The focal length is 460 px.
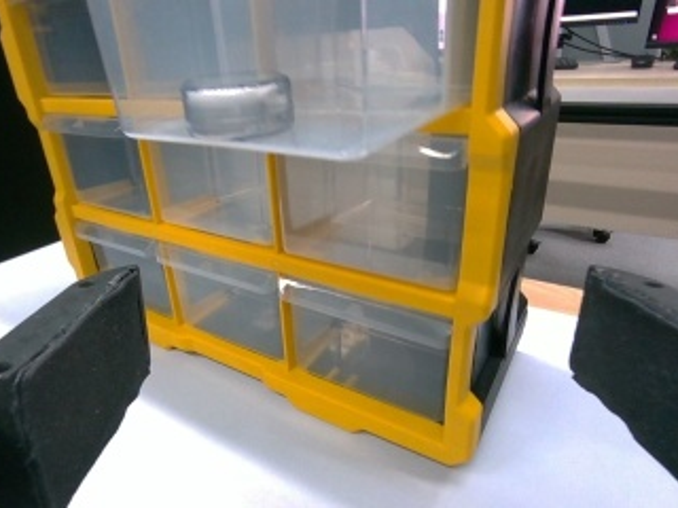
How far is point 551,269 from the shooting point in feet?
5.886

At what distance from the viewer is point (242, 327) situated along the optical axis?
35.7 cm

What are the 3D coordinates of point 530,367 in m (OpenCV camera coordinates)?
(0.151, 0.089, 0.370)

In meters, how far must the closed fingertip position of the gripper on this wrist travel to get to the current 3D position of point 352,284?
0.155

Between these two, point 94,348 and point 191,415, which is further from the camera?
point 191,415

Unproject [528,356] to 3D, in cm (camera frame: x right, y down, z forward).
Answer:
(15.3, 8.3, 38.1)

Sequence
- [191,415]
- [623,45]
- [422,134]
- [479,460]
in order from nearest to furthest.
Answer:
[422,134] < [479,460] < [191,415] < [623,45]

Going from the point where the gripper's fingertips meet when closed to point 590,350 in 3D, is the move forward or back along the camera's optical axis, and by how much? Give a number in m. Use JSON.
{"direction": "back", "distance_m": 0.021}

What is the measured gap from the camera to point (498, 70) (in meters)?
0.191

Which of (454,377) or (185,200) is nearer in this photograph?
(454,377)

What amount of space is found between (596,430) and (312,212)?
23.5 cm

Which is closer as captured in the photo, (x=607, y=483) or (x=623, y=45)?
(x=607, y=483)

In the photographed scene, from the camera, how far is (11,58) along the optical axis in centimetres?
36.1

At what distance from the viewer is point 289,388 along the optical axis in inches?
12.98

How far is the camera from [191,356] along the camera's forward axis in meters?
0.392

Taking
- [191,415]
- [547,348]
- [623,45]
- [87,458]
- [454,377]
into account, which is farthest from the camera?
[623,45]

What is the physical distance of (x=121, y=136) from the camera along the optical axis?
33.8 cm

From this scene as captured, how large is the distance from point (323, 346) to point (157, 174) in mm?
176

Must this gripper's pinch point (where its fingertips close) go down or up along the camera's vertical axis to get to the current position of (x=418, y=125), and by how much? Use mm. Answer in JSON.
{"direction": "up", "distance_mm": 56}

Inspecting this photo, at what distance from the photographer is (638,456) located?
290mm

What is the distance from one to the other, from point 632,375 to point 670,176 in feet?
4.724

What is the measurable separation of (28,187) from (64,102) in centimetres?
129.6

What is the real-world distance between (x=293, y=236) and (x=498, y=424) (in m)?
0.188

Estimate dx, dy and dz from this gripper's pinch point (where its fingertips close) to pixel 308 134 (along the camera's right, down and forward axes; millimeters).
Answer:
(-14, -49, 52)

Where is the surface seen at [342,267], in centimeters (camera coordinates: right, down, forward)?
(0.1, 0.8, 27.4)

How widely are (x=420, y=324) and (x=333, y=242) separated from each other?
69 millimetres

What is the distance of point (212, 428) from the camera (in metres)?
0.317
